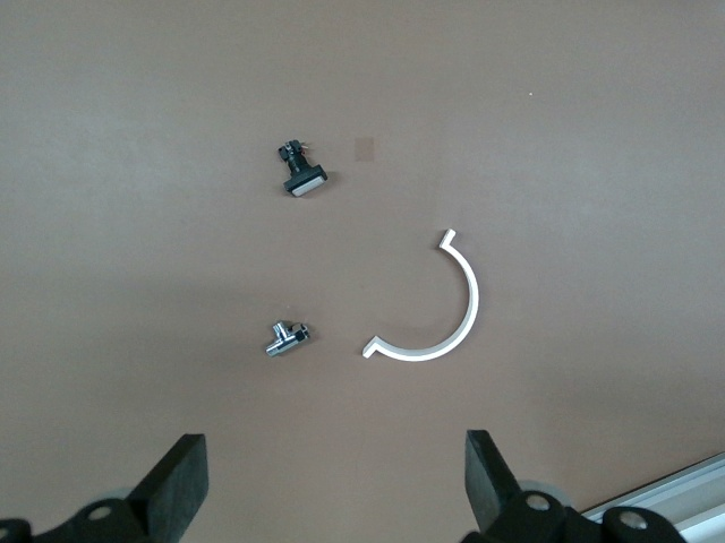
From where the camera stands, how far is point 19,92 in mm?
556

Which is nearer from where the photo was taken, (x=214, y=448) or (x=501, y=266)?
(x=501, y=266)

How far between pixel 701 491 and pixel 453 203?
0.478 m

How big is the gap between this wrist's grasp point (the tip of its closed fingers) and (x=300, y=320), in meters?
0.418

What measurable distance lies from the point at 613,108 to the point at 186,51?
53.3 cm

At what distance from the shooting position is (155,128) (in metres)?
0.556

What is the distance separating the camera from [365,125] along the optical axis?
1.793ft

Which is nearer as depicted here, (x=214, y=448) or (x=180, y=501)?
(x=180, y=501)

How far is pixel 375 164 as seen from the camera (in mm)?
551

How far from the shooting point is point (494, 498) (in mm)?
115

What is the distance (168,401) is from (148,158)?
1.059 ft

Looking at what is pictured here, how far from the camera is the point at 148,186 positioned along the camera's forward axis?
56.4cm

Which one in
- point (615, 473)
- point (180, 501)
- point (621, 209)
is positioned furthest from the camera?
point (615, 473)

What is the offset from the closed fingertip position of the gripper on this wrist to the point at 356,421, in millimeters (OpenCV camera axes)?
(-3, 132, 424)

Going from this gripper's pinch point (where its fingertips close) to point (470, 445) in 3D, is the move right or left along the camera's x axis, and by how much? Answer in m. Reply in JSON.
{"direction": "right", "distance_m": 0.044}

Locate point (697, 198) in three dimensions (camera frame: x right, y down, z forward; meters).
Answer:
(0.413, -0.097, 0.542)

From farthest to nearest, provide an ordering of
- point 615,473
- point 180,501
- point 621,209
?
point 615,473 → point 621,209 → point 180,501

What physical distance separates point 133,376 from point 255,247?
0.808 feet

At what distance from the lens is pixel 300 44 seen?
539 mm

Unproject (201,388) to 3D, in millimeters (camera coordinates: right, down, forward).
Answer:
(-223, 152, 590)

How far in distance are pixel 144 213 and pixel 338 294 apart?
0.273 meters

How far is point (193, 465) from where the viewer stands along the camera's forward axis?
13.9 centimetres

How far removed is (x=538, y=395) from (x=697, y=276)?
250mm

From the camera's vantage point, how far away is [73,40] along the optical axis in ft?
1.795

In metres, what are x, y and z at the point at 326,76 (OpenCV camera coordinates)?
(-0.049, -0.248, 0.542)

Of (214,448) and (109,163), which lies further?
(214,448)

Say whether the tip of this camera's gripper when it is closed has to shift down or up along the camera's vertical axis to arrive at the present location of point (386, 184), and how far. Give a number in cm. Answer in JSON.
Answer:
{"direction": "up", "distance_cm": 17.8}
